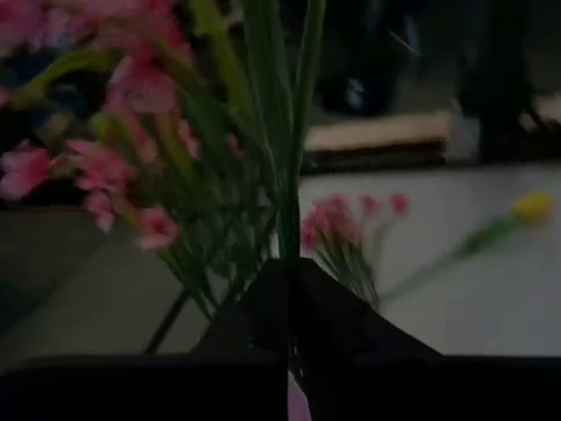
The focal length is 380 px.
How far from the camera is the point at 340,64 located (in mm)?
307

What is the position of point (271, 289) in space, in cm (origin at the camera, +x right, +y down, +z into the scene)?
(-0.2, 1.7, 8.3)

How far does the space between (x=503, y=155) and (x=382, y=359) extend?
66.9cm

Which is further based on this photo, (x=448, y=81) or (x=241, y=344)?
(x=448, y=81)

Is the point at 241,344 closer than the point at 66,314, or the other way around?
the point at 241,344

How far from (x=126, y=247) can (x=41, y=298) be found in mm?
646

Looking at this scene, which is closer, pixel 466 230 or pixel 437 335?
pixel 437 335

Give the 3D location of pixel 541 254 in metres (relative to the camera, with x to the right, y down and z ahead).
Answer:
(0.325, 0.054, 0.489)

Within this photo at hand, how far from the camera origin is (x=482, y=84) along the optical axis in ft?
1.874

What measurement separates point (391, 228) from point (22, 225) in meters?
3.775

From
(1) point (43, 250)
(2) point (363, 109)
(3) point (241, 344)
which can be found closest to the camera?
(3) point (241, 344)

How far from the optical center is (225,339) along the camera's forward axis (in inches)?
2.44

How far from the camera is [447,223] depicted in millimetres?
580

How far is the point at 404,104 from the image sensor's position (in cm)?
232.2

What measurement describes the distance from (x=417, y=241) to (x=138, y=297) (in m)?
1.858

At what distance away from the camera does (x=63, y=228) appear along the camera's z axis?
121.07 inches

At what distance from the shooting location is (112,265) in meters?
2.403

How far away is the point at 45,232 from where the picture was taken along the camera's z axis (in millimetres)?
3118

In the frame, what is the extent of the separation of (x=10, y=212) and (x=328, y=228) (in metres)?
4.257

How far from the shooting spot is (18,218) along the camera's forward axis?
3569 mm

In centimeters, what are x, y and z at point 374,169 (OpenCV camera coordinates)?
(17.8, -7.9, 74.0)

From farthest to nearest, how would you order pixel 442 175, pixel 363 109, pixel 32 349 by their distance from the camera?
pixel 32 349 > pixel 442 175 > pixel 363 109

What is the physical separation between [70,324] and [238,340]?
2479 millimetres
